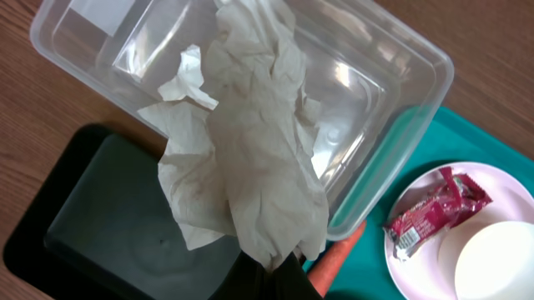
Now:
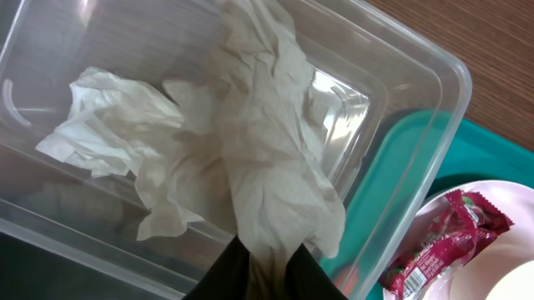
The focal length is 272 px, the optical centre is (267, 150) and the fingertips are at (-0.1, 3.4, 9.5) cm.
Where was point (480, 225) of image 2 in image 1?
[465, 199]
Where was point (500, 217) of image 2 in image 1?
[481, 194]
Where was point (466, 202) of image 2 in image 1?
[456, 180]
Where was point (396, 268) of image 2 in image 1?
[397, 213]
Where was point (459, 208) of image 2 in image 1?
[449, 182]
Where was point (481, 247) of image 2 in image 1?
[464, 217]
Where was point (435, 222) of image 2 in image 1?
[429, 192]
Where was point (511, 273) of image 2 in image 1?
[475, 236]
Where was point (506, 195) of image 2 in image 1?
[488, 179]
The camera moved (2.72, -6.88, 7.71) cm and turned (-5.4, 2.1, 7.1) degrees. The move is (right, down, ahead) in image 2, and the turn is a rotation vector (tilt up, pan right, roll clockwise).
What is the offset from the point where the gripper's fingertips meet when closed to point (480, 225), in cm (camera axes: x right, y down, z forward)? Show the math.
Match in image 1: (465, 199)
Lens distortion: small
Corrected for the turn = (465, 199) rotated by (5.4, -2.1, -7.1) degrees = (451, 149)
Shift in y = 149 - 225 = -76 px
Pixels from centre = 149 - 150 = -1 px
Depth = (focal length * move down - pixels from centre * move ahead) / shift = (272 * (-6.88) - (-1) * 7.71) / (-76) = (-1871.36 - (-7.71)) / (-76) = -1863.65 / (-76) = 24.5 cm
Right of the camera ~ 19.4 cm
Down from the camera ~ 6.8 cm
Offset = (right, down, depth) - fingertips = (19.4, 6.8, 24.5) - (-0.1, 3.4, 9.5) = (19.5, 3.4, 15.0) cm
Would the fingertips close on that exact spot? no
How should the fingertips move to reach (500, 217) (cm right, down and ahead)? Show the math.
Match in image 1: (481, 194)
Lens distortion: small
Corrected for the turn = (481, 194) rotated by (5.4, -2.1, -7.1) degrees = (466, 142)
Shift in y = 142 - 217 = -75 px
Pixels from centre = 142 - 150 = -8 px
Depth = (focal length * move down - pixels from centre * move ahead) / shift = (272 * (-6.88) - (-8) * 7.71) / (-75) = (-1871.36 - (-61.68)) / (-75) = -1809.68 / (-75) = 24.1 cm
Right of the camera ~ 20.9 cm
Down from the camera ~ 6.0 cm
Offset = (right, down, depth) - fingertips = (20.9, 6.0, 24.1) - (-0.1, 3.4, 9.5) = (21.0, 2.6, 14.6) cm
Would the fingertips close on that exact spot? no
